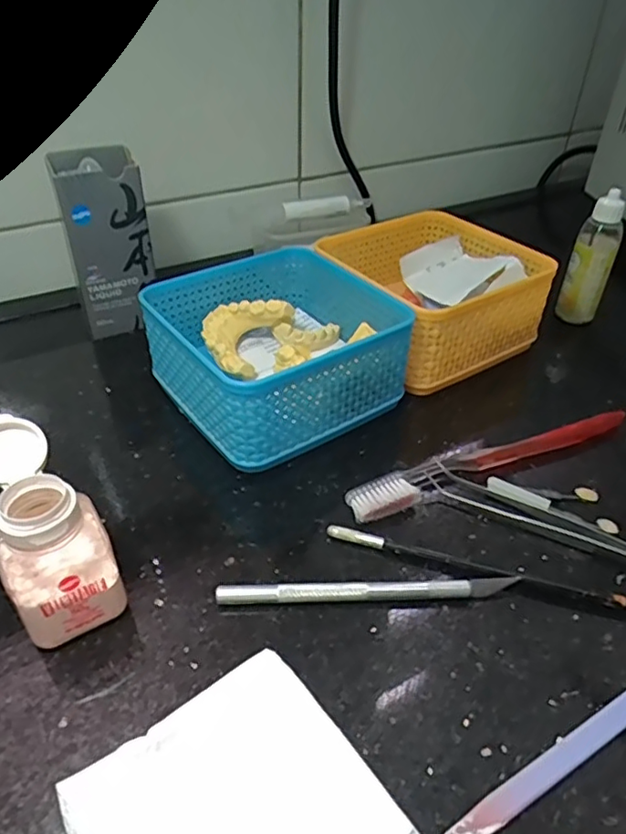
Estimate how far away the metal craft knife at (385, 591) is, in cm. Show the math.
Edges: (215, 597), (510, 587)
Physical span parallel to the image plane: about 13.5 cm
Apparent span = sqrt((510 - 215)^2 + (597 - 587)^2) = 295 px
Focal length: about 590 px
Depth = focal length * physical span / apparent span = 590 * 13.5 / 295 = 27.0 cm
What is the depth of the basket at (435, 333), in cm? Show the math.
Edges: (392, 219), (491, 368)
Physical span parallel to the image plane: about 13.2 cm
Apparent span = sqrt((491 - 392)^2 + (368 - 219)^2) = 179 px
Depth = focal length * physical span / apparent span = 590 * 13.2 / 179 = 43.5 cm
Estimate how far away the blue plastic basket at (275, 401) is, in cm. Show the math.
Edges: (143, 322), (414, 322)
Physical span parallel to the image plane: about 17.3 cm
Apparent span = 414 - 143 = 271 px
Depth = focal length * physical span / apparent span = 590 * 17.3 / 271 = 37.7 cm
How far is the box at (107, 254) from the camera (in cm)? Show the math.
Edges: (86, 148), (134, 330)
Physical span parallel to the image plane: about 13.9 cm
Apparent span = sqrt((134 - 86)^2 + (330 - 148)^2) = 188 px
Depth = focal length * physical span / apparent span = 590 * 13.9 / 188 = 43.6 cm
